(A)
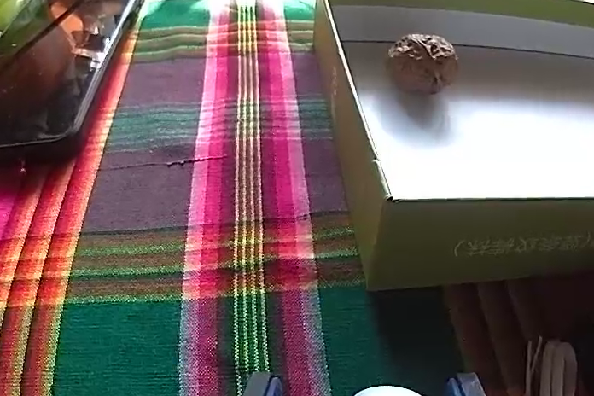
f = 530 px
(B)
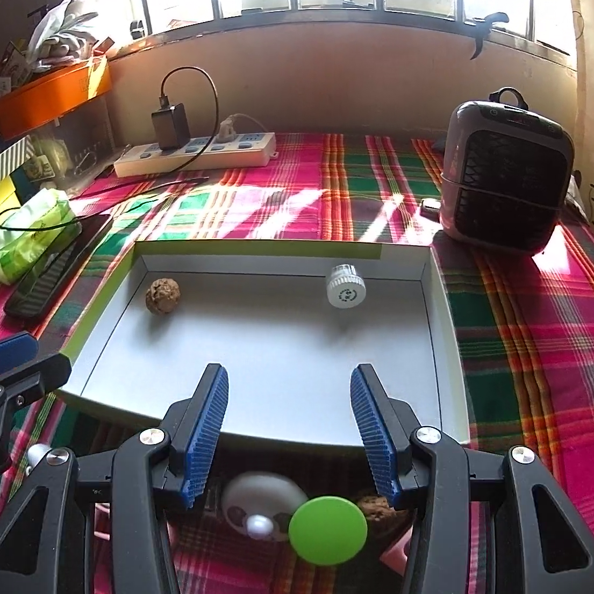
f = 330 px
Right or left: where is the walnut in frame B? Left
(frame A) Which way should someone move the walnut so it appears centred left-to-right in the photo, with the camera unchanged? Left
